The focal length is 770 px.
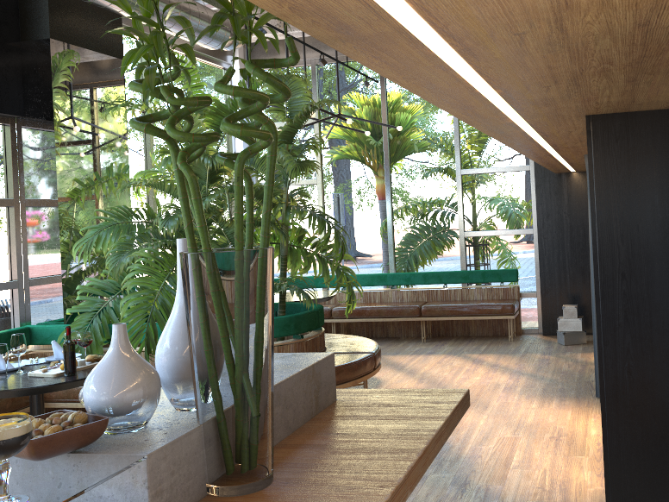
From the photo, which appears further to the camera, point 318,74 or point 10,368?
point 318,74

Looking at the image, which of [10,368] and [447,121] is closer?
[10,368]

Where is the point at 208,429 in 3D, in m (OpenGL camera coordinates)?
(-0.26, -0.37, -1.68)

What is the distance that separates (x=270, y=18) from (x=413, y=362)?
267 inches

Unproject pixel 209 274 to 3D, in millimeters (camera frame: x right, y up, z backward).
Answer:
(-255, -48, -1635)

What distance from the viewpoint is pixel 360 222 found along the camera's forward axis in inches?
409

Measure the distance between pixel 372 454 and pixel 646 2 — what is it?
120cm

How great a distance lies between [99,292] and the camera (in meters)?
6.65

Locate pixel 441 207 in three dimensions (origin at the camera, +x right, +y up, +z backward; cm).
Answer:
(141, 57, -999)

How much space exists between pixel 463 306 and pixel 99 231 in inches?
174

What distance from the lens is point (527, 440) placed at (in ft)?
17.4

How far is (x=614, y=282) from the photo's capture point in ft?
10.9

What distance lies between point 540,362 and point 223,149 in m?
5.16

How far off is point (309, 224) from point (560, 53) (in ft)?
15.9

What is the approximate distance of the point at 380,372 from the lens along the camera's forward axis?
7.98m

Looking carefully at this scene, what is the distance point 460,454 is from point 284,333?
1863 millimetres

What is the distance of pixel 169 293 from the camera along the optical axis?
21.0 feet

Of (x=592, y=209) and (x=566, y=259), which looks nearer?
(x=592, y=209)

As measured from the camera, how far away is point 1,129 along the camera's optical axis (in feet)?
22.5

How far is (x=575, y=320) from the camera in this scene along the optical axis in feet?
28.3

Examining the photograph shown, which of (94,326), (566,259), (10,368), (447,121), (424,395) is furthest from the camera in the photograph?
(447,121)

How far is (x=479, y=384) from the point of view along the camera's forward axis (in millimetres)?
7090

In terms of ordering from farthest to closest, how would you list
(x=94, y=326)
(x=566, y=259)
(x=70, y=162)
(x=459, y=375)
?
(x=566, y=259) > (x=459, y=375) > (x=70, y=162) > (x=94, y=326)
